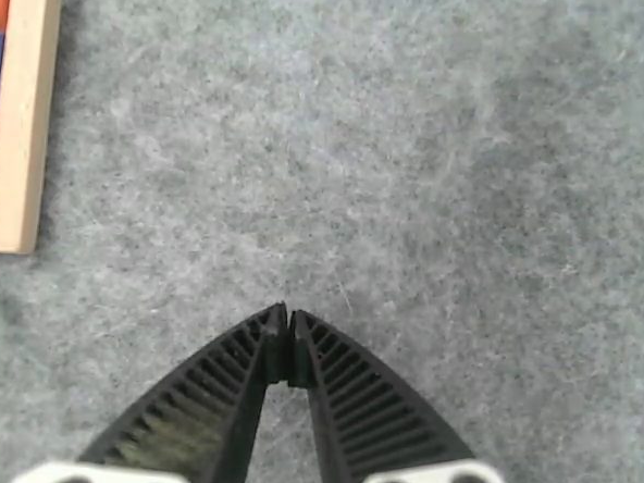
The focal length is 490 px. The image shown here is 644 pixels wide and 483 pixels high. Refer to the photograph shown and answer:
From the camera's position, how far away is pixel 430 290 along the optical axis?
142mm

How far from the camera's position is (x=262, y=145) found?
0.142 m

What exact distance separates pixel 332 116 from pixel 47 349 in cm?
10.1

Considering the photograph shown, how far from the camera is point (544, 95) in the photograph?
151 mm

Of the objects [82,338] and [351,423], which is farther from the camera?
[82,338]

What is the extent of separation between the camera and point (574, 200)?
0.488 ft

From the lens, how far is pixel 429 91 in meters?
0.148

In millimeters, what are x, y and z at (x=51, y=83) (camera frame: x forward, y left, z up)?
(133, 74, 43)

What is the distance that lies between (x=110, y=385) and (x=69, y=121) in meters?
0.074

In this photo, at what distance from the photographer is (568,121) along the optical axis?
0.495 ft

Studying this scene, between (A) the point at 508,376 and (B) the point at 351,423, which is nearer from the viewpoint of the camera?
(B) the point at 351,423

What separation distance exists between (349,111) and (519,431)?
0.102 metres

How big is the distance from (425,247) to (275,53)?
7.2 cm

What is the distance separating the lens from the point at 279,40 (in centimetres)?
14.5

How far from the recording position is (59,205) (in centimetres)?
13.4

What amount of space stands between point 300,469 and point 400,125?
0.100 metres

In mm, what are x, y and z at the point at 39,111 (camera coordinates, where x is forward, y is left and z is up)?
(129, 74, 34)

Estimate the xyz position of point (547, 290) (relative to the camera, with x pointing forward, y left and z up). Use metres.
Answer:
(0.145, -0.065, -0.014)

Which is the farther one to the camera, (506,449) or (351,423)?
(506,449)

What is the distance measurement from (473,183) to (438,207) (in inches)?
0.50

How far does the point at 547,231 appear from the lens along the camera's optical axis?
0.147m
